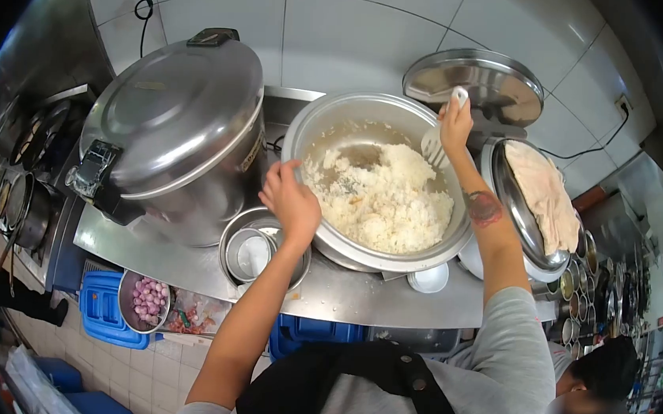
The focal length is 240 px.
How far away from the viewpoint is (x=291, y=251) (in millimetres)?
346

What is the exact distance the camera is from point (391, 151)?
1.990 feet

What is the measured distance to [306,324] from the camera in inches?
31.91

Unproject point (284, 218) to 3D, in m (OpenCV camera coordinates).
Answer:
(-0.072, 0.018, 0.370)

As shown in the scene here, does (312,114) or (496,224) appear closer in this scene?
(496,224)

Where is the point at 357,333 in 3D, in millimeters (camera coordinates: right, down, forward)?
(96, 466, 810)

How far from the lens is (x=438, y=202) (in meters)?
0.546

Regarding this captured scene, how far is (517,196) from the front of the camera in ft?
1.452

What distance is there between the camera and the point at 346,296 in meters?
0.597

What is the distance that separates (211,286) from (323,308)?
0.295 meters

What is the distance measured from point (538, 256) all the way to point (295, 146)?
0.612 m

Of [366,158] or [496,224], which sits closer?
[496,224]

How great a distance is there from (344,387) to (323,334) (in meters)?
0.665

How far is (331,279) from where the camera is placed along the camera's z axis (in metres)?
0.610

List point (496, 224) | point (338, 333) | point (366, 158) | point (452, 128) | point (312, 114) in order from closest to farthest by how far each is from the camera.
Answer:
point (496, 224) < point (452, 128) < point (312, 114) < point (366, 158) < point (338, 333)

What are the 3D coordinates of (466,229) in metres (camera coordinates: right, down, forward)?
(0.277, 0.043, 0.445)

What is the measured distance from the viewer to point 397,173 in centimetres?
60.7

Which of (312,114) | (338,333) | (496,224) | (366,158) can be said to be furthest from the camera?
(338,333)

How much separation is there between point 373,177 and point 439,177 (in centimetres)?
18.4

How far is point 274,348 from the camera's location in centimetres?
72.2

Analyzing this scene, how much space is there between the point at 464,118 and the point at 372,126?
0.285 meters

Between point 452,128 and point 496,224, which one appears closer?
point 496,224

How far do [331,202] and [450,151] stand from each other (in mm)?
284
